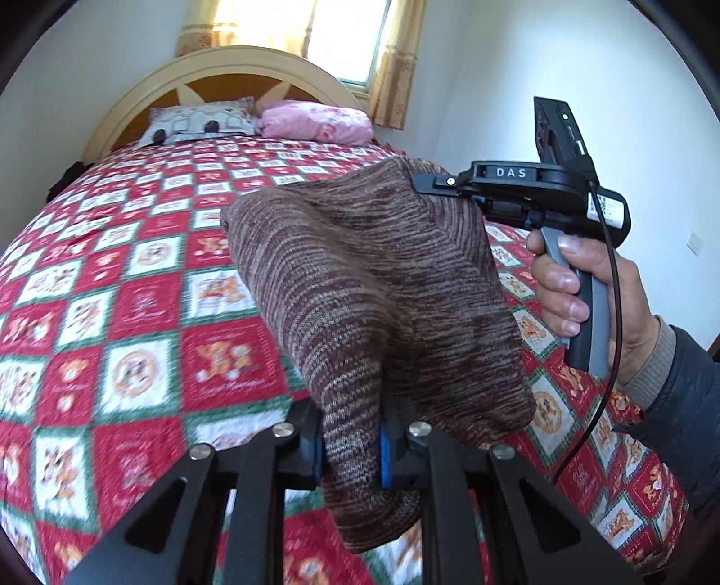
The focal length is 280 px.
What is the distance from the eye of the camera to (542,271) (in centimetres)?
16.4

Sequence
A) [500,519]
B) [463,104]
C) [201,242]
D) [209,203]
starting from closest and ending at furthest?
[500,519]
[201,242]
[209,203]
[463,104]

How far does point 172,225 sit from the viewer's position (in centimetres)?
36.4

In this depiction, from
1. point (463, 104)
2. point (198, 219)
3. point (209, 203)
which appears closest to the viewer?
point (198, 219)

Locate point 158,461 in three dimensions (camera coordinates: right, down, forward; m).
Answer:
(-0.143, 0.115, 0.142)

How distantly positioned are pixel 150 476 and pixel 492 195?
32.0cm

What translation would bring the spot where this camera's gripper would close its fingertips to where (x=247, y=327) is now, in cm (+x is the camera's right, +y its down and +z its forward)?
(-10.3, -1.4, 12.8)

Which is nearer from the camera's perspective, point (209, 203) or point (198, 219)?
point (198, 219)

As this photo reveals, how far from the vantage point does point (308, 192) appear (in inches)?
6.98

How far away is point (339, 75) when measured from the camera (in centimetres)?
133.0

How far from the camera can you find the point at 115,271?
0.268 m

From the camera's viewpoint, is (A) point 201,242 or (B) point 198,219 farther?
(B) point 198,219

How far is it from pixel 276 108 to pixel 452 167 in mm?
1392

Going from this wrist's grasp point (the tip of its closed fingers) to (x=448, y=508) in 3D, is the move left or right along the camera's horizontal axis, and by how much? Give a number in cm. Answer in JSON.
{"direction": "right", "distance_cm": 2.2}

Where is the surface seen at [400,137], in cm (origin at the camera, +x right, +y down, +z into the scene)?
(36.1, -124.1, 173.0)

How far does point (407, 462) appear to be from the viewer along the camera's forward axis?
2.75 inches

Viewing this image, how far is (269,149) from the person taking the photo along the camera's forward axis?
87.9 centimetres

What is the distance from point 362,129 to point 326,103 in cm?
44.4

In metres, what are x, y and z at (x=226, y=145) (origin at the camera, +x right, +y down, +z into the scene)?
(-0.492, -0.634, 0.863)

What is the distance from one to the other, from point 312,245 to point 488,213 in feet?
0.605

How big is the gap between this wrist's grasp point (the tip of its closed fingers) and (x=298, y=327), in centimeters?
4.3

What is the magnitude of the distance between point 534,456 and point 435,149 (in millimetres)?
2317

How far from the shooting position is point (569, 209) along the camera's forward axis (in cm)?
12.9

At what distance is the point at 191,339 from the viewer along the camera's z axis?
0.231m

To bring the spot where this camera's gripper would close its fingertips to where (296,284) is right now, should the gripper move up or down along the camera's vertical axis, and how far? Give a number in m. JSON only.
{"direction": "up", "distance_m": 0.044}

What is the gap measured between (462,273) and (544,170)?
89 millimetres

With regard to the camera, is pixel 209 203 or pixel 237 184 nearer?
pixel 209 203
